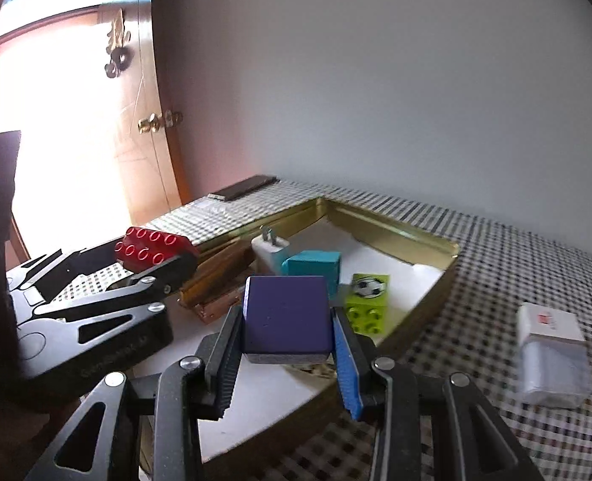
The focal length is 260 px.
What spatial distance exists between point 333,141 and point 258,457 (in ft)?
1.763

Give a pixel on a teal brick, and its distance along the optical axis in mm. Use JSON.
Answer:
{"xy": [314, 268], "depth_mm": 193}

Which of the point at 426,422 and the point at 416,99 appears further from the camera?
the point at 416,99

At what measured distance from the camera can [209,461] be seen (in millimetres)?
78

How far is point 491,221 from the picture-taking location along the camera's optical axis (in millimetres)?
353

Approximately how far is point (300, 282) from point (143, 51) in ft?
3.142

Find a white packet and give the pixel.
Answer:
[553,353]

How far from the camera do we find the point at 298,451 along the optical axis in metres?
0.118

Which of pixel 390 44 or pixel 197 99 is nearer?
pixel 390 44

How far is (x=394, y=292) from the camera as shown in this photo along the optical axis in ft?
0.753

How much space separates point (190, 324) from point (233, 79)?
659 millimetres

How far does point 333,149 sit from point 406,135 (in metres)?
0.164

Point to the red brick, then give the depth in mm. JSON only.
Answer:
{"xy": [151, 247], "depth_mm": 157}

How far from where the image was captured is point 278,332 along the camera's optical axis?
10.3 centimetres

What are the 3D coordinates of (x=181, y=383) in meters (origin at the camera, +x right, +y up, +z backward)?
(-0.033, -0.041, -0.062)

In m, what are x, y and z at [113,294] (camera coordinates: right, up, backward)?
(-0.084, -0.025, -0.097)

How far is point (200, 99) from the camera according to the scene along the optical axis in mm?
718

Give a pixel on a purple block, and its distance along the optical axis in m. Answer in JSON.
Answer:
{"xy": [286, 319], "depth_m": 0.107}

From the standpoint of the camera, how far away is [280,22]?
443 millimetres

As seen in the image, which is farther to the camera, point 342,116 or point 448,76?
point 342,116

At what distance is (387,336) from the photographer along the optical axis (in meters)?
0.132

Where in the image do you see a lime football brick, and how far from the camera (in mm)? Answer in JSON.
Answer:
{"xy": [367, 302], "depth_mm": 178}

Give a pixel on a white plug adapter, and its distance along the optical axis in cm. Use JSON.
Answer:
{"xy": [269, 251], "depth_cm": 22.4}
